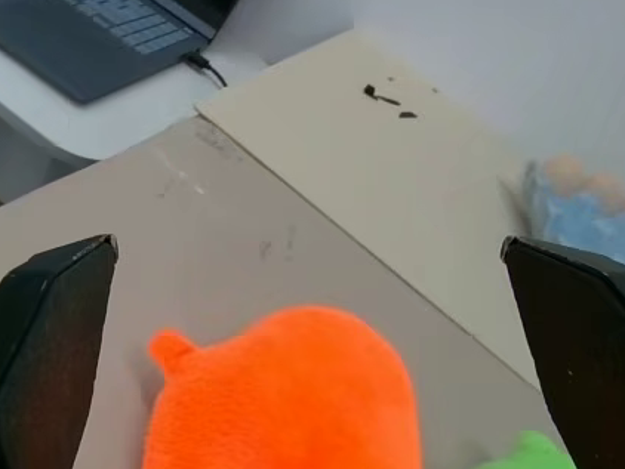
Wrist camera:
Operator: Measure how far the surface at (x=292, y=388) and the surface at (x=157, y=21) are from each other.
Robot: Roughly 485 millimetres
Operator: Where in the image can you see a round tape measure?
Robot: Not in view
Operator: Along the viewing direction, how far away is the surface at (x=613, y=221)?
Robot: Roughly 481 millimetres
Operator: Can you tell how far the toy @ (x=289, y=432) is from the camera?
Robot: Roughly 184 millimetres
